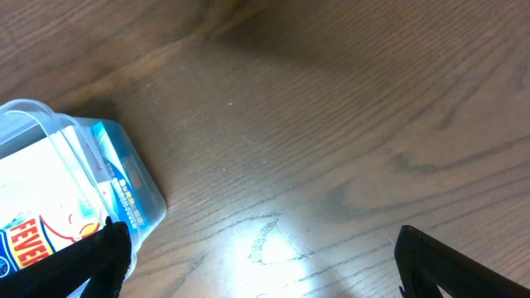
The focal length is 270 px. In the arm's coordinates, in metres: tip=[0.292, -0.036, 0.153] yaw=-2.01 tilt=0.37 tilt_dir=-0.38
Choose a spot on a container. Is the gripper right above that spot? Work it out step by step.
Container: pixel (74, 170)
Going straight down, the gripper lands at: (267, 173)
Offset right in the image ≈ -0.141 m
Offset up in the image ≈ 0.011 m
Image right, in the arm's axes = (cos(yaw), sin(yaw)) = (cos(-2.01), sin(-2.01)) = (-0.425, -0.905)
Image up, in the arm's axes = (-sin(yaw), cos(yaw)) = (0.905, -0.425)
Move = offset right × image right + offset up × image up = -0.141 × (-0.425, -0.905) + 0.011 × (0.905, -0.425) = (0.070, 0.123) m
Target = tip + move = (0.292, -0.036) + (0.070, 0.123) = (0.362, 0.087) m
Length of the move = √(0.070² + 0.123²) = 0.142 m
Lined up (within 0.02 m)? 0.142 ≥ 0.02, so no
